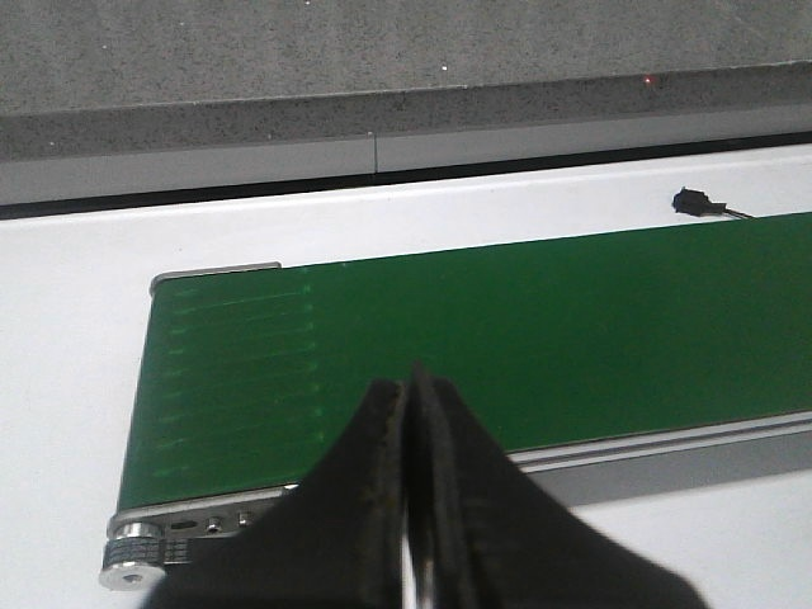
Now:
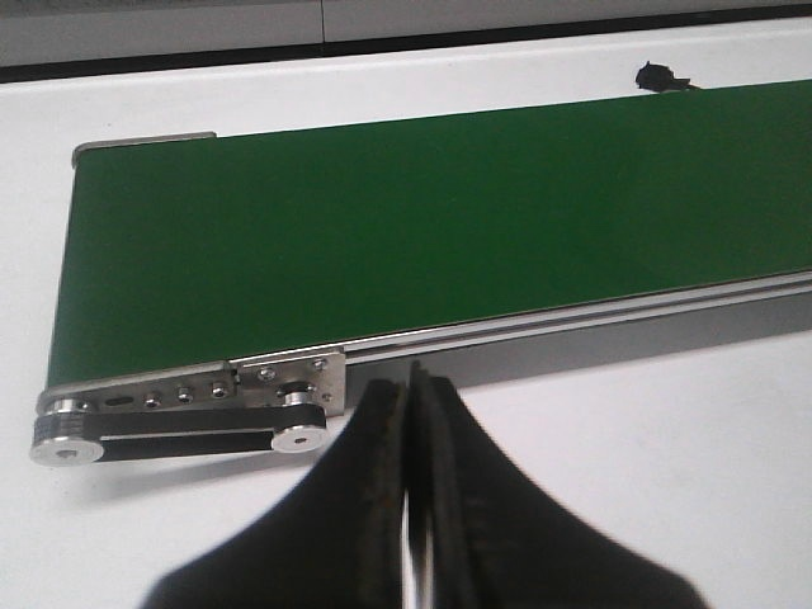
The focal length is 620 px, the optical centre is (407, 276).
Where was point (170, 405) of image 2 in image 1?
[230, 530]
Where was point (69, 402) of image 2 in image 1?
[137, 526]
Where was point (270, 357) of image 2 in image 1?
hidden
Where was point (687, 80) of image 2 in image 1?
[723, 204]
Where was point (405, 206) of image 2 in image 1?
[454, 333]
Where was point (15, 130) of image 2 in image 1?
[97, 255]
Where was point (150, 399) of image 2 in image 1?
[212, 524]
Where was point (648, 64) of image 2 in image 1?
[684, 189]
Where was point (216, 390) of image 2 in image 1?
hidden
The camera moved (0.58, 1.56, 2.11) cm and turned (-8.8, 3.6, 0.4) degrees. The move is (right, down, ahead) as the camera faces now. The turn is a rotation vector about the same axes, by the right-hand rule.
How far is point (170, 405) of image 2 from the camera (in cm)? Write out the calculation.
Same point in image 1: (230, 530)
Lens distortion: small
Without the rotation = (230, 530) rotated by (8.8, -3.6, -0.4) degrees = (198, 430)
Disparity in x = 198 - 170 = 28 px
Pixels from centre = 198 - 407 = -209 px
Depth = (focal length × move right - pixels from centre × move ahead) / disparity = (620 × 0.58 - (-209) × 2.11) / 28 = (359.6 - (-440.99)) / 28 = 800.59 / 28 = 28.6 cm
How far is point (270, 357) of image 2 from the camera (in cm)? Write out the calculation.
Same point in image 1: hidden, so can't triangulate
Depth ≈ 28.3 cm
